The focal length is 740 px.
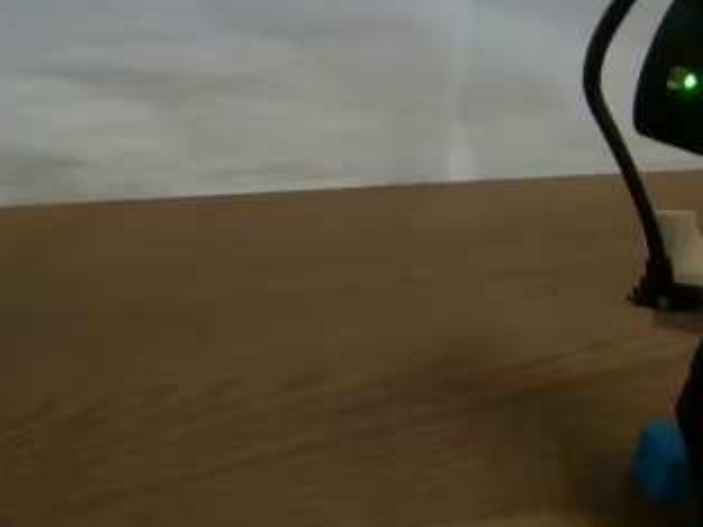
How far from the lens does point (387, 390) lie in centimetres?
41.3

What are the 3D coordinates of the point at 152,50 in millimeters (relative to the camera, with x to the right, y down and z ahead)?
(-156, -166, 571)

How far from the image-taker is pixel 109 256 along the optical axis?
0.535 meters

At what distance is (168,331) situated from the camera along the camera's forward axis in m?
0.454

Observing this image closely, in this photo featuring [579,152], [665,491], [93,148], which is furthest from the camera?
[579,152]

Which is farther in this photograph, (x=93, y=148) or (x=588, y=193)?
(x=588, y=193)

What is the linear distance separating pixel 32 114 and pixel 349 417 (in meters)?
0.369

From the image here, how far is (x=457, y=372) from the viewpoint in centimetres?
43.2

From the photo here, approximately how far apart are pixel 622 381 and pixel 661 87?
0.785 ft

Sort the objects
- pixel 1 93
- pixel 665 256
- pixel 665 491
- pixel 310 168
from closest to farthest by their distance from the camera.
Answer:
pixel 665 256 < pixel 665 491 < pixel 1 93 < pixel 310 168

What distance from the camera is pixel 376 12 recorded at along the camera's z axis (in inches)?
23.54

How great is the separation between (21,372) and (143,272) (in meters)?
0.128

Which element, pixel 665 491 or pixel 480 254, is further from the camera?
pixel 480 254

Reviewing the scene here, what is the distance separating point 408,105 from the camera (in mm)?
644

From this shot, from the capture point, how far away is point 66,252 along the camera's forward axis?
0.539 metres

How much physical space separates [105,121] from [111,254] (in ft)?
0.399

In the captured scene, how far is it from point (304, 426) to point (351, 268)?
17.5 cm

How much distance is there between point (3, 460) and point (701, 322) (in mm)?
328

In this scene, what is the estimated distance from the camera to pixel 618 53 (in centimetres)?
66.3

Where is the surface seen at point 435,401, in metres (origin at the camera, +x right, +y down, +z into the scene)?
(0.046, 0.077, 0.407)

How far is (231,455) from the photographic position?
14.26 inches

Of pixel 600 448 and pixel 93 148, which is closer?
pixel 600 448

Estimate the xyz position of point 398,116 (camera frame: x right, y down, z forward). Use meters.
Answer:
(0.041, -0.128, 0.646)
